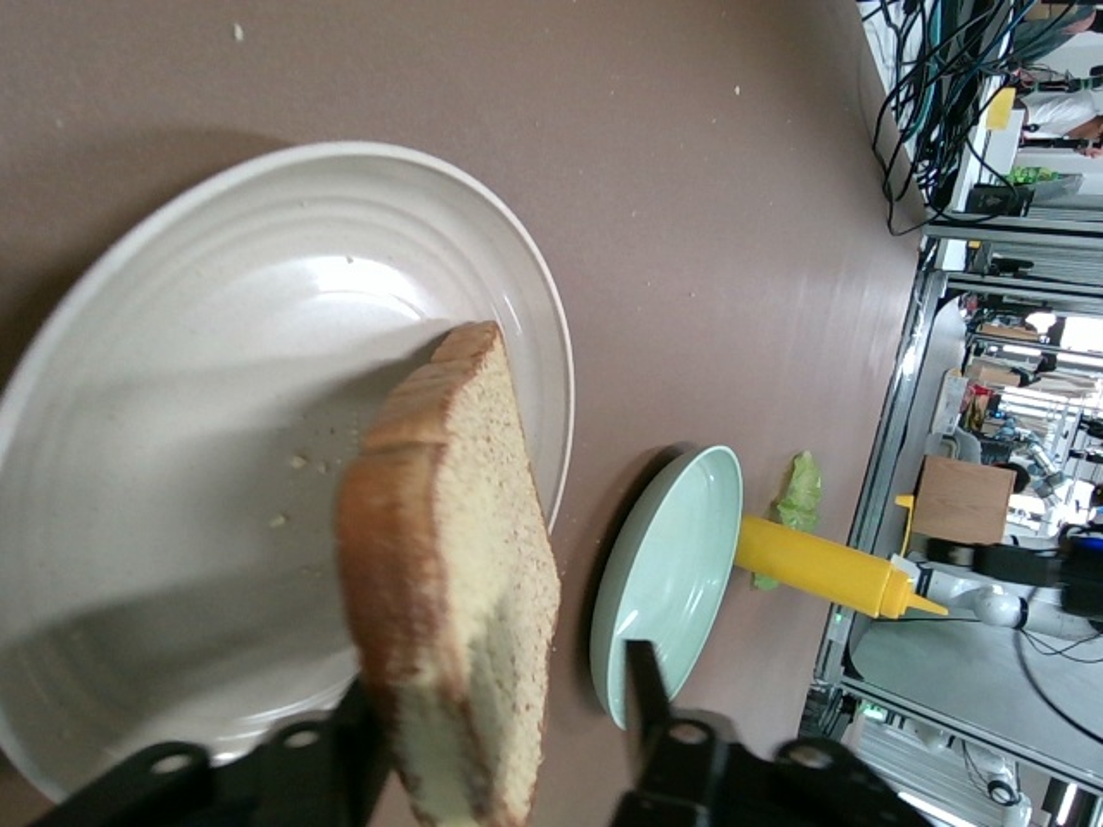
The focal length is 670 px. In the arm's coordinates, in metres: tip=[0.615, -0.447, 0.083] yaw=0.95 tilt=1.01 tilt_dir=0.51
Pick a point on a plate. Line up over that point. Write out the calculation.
Plate: at (207, 345)
Spot straight below the gripper: (515, 672)
Gap right in the image ≈ -0.014 m
Gap up in the image ≈ 0.074 m
Image right, in the arm's axes = (cos(yaw), sin(yaw)) = (cos(0.95), sin(0.95)) = (0.582, 0.813)
Image up, in the arm's axes = (-sin(yaw), cos(yaw)) = (-0.813, 0.582)
Move = gap right × image right + gap up × image up = -0.014 × (0.582, 0.813) + 0.074 × (-0.813, 0.582) = (-0.068, 0.032) m
Target = tip + move = (0.615, -0.447) + (-0.068, 0.032) = (0.547, -0.415) m
Distance to move = √((-0.068)² + 0.032²) = 0.075 m
Lined up before moving (within 0.02 m)? 0.075 ≥ 0.02, so no
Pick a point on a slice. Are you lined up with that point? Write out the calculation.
Slice: at (454, 588)
Spot straight below the gripper: (515, 672)
Gap right in the image ≈ -0.030 m
Gap up in the image ≈ 0.055 m
Image right, in the arm's axes = (cos(yaw), sin(yaw)) = (cos(0.95), sin(0.95)) = (0.582, 0.813)
Image up, in the arm's axes = (-sin(yaw), cos(yaw)) = (-0.813, 0.582)
Move = gap right × image right + gap up × image up = -0.030 × (0.582, 0.813) + 0.055 × (-0.813, 0.582) = (-0.062, 0.008) m
Target = tip + move = (0.615, -0.447) + (-0.062, 0.008) = (0.553, -0.439) m
Distance to move = √((-0.062)² + 0.008²) = 0.063 m
Lined up (within 0.02 m)? 0.063 ≥ 0.02, so no
